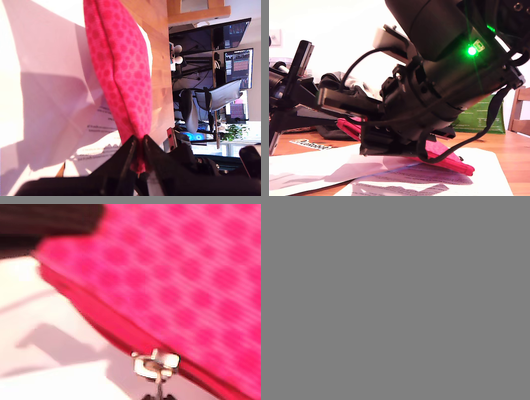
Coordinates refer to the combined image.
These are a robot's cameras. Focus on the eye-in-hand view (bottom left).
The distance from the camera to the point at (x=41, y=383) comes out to 210 mm.
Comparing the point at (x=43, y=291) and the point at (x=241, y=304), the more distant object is the point at (x=43, y=291).
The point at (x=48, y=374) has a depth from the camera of 211 mm.
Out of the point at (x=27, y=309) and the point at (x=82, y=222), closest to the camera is the point at (x=82, y=222).
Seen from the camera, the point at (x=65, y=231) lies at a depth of 121 mm.
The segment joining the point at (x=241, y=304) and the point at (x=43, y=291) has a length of 167 mm.
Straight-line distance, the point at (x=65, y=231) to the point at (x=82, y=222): 5 mm.
